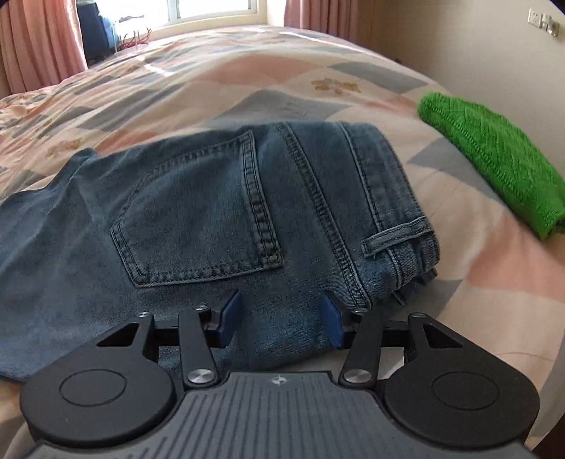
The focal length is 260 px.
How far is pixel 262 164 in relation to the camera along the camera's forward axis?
0.197m

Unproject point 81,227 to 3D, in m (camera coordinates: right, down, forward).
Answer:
(-0.176, -0.015, 0.184)

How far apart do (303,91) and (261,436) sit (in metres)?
0.418

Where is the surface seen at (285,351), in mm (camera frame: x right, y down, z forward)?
(1, 59, 141)

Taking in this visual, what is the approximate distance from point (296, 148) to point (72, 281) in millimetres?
206

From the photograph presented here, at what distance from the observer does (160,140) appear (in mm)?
227

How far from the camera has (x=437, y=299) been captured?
0.527 feet

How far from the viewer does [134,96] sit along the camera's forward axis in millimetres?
392

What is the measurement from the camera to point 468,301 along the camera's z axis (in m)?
0.158

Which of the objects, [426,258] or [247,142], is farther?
[247,142]

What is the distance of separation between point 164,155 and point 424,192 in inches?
9.49

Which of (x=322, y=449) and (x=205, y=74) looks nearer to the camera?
(x=322, y=449)

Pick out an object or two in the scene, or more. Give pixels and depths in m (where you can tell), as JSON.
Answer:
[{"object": "window", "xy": [211, 11]}, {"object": "folded green knit", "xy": [494, 159], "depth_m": 0.227}, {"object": "bed", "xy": [247, 77], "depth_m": 0.375}, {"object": "jeans", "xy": [219, 219], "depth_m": 0.178}]

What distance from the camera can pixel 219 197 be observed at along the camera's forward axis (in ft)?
0.611

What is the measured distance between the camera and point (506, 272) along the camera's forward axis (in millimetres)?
172

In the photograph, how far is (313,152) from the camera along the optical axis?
19.9cm

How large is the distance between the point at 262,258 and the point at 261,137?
0.357ft

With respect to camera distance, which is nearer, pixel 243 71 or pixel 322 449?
pixel 322 449
